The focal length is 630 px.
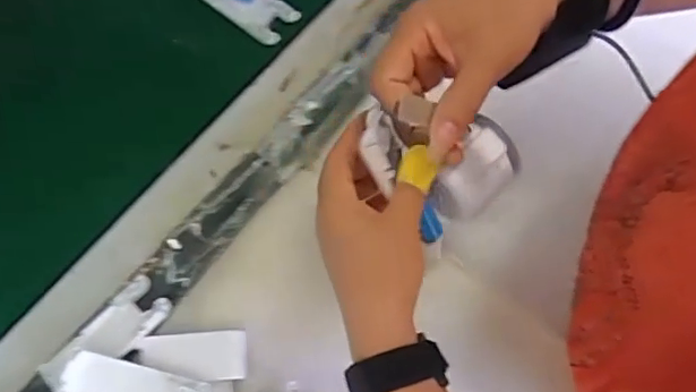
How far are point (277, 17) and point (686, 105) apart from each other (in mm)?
390

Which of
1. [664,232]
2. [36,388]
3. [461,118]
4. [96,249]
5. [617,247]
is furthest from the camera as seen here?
[96,249]

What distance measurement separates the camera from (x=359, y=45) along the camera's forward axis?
1.962 feet

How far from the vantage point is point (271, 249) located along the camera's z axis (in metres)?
0.526

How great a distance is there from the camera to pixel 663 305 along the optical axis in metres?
0.267

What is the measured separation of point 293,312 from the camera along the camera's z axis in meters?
0.511

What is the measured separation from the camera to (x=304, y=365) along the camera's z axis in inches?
19.28

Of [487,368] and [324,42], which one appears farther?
[324,42]

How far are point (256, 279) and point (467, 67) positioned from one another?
0.813ft

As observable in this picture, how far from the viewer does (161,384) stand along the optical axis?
1.527 ft

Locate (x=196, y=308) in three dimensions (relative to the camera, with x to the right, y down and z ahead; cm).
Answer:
(-12.3, 9.2, 50.1)

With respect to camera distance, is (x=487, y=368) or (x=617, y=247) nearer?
(x=617, y=247)

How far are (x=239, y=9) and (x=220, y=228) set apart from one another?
208mm

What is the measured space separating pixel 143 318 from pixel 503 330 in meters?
0.290

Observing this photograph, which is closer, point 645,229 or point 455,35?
point 645,229

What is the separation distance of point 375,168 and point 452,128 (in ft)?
0.171

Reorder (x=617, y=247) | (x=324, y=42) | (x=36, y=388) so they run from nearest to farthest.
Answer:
1. (x=617, y=247)
2. (x=36, y=388)
3. (x=324, y=42)

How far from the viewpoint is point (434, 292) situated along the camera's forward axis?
531 mm

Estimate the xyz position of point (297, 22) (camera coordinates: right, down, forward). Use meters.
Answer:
(-0.047, -0.156, 0.604)

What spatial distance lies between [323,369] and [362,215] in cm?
17.2

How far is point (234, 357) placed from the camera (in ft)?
1.576

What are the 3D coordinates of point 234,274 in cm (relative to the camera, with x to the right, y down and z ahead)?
(-9.4, 6.6, 51.5)

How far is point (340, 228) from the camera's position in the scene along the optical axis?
37.2cm
